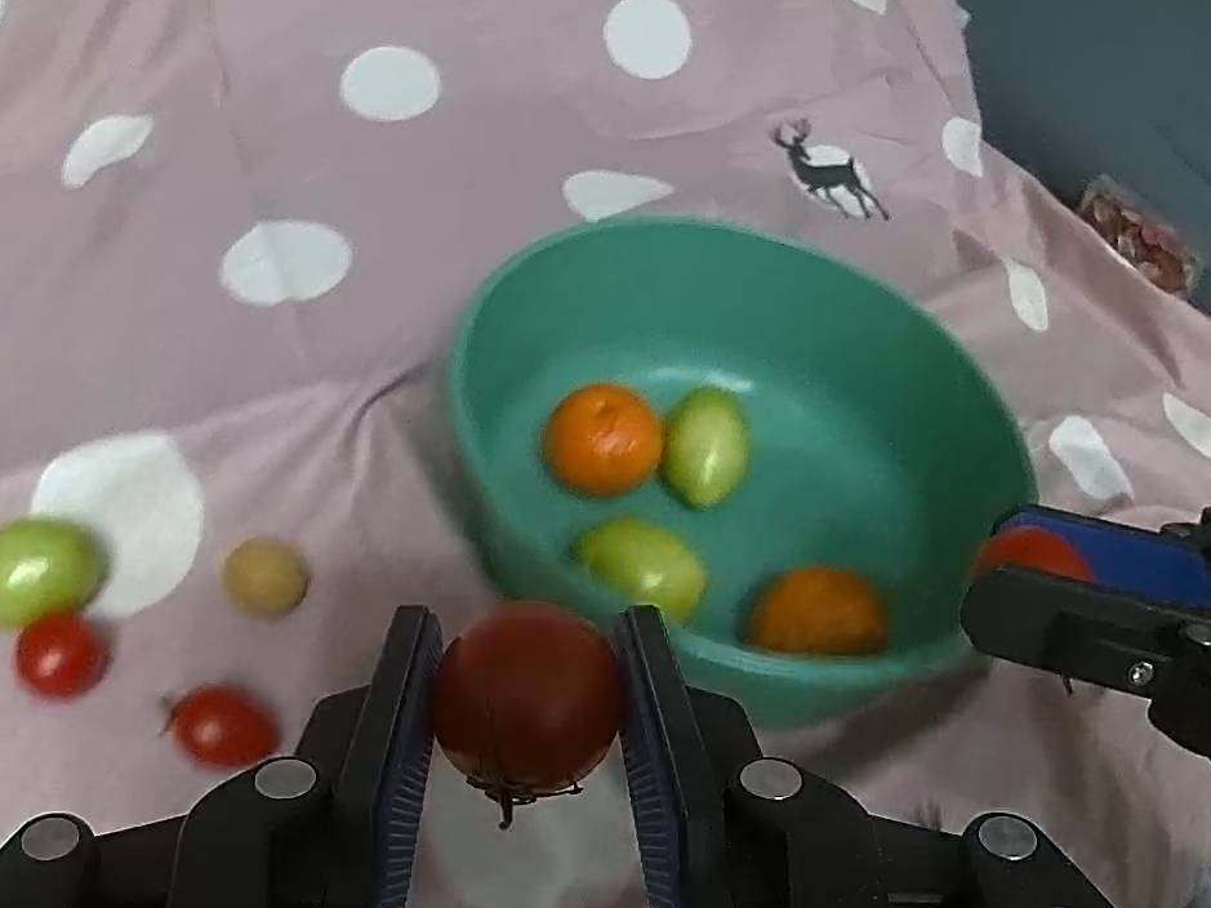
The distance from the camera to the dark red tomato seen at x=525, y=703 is 0.100 metres.
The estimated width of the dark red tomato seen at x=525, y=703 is 0.028 metres.
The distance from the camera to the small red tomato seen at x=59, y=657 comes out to 0.211 metres.
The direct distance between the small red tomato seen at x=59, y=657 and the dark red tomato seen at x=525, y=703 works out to 0.188 metres.
